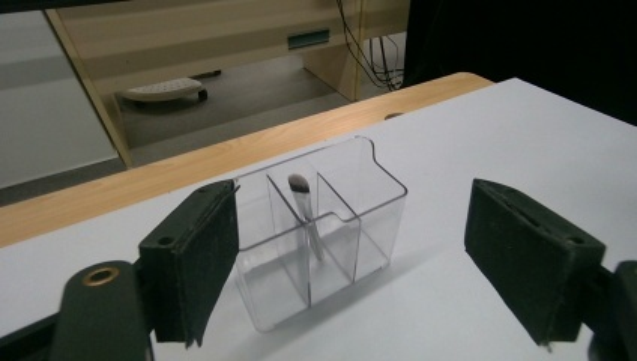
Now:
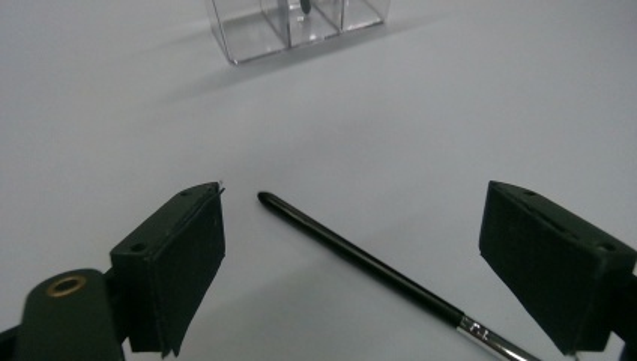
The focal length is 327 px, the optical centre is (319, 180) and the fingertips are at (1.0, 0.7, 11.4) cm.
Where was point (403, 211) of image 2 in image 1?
out of view
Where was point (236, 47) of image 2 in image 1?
[261, 308]
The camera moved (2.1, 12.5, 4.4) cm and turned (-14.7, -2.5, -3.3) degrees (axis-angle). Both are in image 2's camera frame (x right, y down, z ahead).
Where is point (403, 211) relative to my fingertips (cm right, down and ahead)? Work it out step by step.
Match in image 1: out of view, so can't triangulate
Depth by eye ≈ 15.8 cm
Right of the camera = (x - centre x) · depth / focal length = (403 - 319) · 15.8 / 327 = 4.1 cm
Down from the camera = (y - centre y) · depth / focal length = (211 - 180) · 15.8 / 327 = 1.5 cm
From the fingertips = (right, down, depth) - fingertips = (4.1, 1.5, 15.8) - (1.0, 0.7, 11.4) = (3.1, 0.8, 4.4) cm
Between the fingers? no
